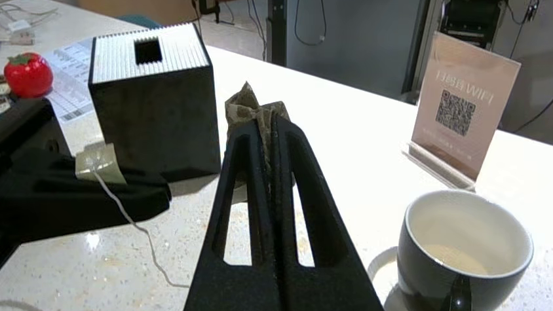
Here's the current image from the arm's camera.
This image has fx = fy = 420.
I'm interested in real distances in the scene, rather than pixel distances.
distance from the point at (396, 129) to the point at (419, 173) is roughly 9.5 centimeters
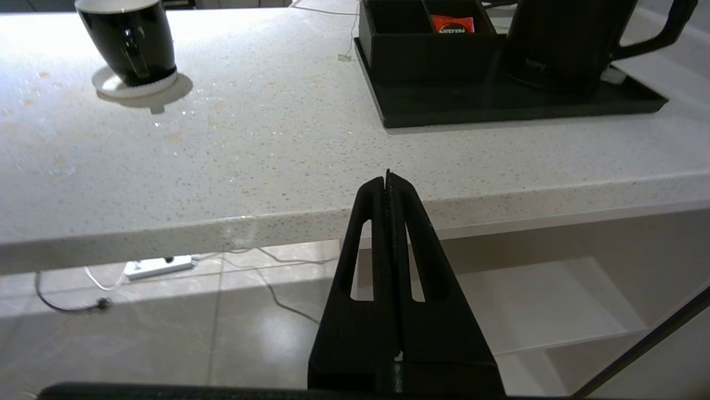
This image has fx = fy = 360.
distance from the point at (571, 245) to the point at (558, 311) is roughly 17.2 centimeters
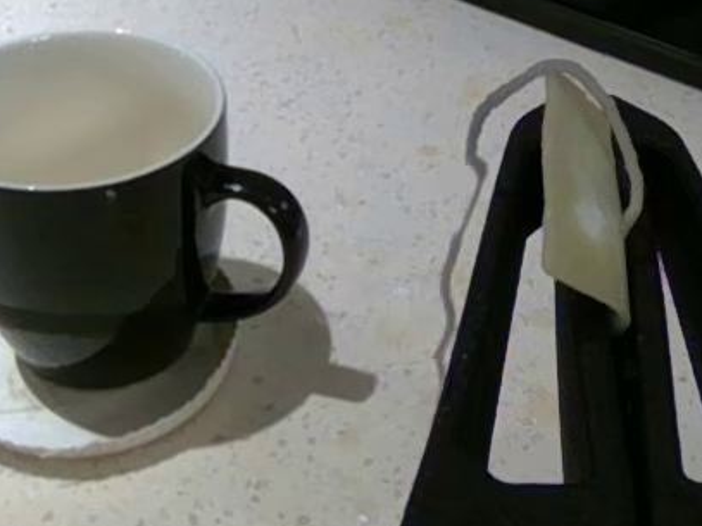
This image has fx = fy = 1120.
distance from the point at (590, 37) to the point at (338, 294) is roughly 22.6 centimeters
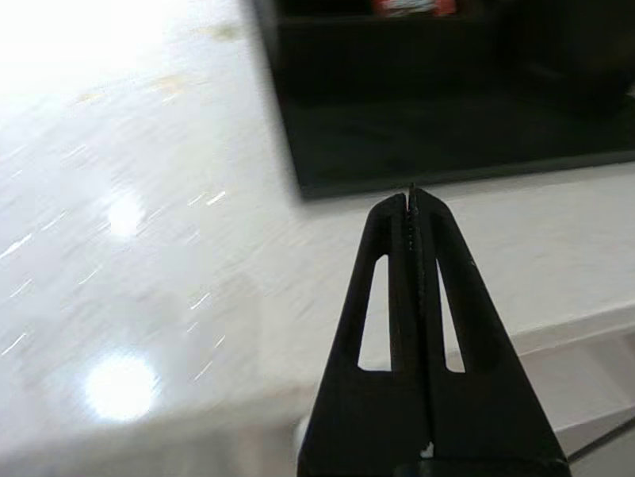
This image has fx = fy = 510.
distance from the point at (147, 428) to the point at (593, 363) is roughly 66.9 centimeters
